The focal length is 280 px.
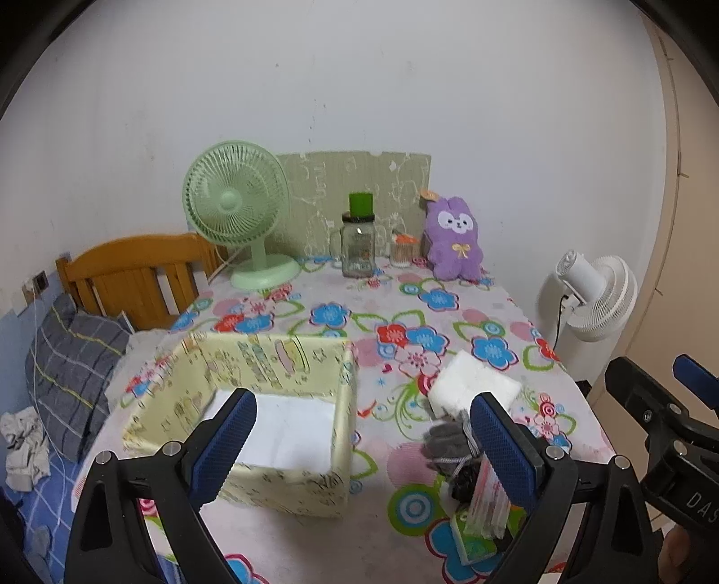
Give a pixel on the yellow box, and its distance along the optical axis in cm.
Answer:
(270,395), 31.3 cm

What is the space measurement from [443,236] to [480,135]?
0.309m

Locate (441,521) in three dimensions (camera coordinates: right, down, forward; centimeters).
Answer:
(7.4, 19.3, 19.7)

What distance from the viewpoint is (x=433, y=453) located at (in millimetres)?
234

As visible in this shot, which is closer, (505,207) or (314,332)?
(314,332)

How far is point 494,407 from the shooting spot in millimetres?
96

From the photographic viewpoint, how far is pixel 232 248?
716mm

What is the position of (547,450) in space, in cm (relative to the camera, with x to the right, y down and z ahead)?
(5.9, 4.3, 6.5)

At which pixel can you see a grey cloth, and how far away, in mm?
(445, 443), 234 mm

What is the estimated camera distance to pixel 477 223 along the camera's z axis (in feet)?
2.266

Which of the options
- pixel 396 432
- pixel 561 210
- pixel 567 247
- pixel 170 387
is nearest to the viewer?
pixel 170 387

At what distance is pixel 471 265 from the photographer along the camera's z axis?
599 mm

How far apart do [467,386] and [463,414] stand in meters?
0.033

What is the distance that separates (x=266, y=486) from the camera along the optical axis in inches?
6.33

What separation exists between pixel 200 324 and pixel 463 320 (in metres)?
0.493

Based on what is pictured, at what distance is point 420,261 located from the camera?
709 mm

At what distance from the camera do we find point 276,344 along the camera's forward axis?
27.9 centimetres

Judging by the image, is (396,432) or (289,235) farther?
(289,235)

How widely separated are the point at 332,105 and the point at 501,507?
77.3cm
